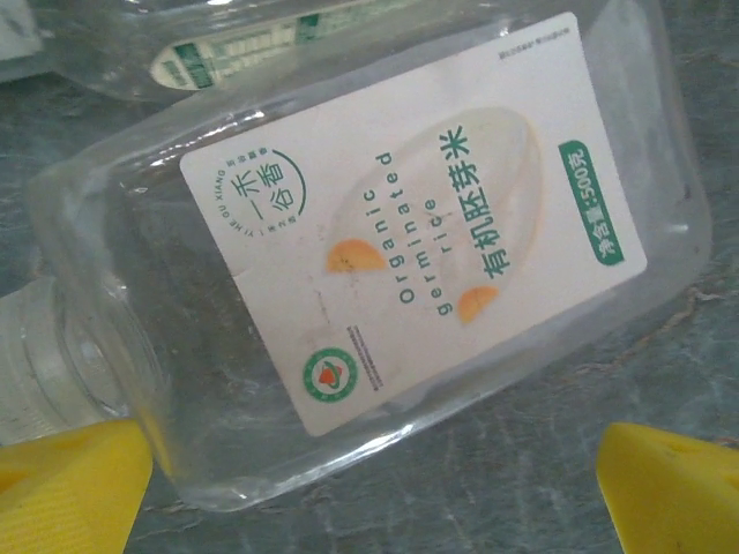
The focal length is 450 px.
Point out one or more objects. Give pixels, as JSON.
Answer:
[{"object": "clear white-labelled bottle", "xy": [381, 266]}]

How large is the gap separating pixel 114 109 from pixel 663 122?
185 millimetres

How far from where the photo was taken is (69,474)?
69mm

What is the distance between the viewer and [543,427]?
168 mm

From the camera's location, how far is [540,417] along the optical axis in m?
0.167

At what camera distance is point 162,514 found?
0.455ft

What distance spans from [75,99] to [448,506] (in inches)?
6.87

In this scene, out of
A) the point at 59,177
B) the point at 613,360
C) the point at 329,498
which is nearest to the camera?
the point at 59,177

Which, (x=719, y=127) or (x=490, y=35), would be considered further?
(x=719, y=127)

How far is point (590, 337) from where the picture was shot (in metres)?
0.166

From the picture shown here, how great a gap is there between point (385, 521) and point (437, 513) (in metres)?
0.019

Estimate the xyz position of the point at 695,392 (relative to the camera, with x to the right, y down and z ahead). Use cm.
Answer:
(13.2, 4.9, 18.3)

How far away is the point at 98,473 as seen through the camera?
0.251 feet

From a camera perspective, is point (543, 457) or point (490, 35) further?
point (543, 457)

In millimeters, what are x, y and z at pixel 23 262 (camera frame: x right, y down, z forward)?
(-96, -3, 123)

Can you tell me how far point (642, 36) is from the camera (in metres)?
0.161

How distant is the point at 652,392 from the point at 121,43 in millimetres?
208

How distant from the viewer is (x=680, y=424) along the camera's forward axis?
0.600 ft
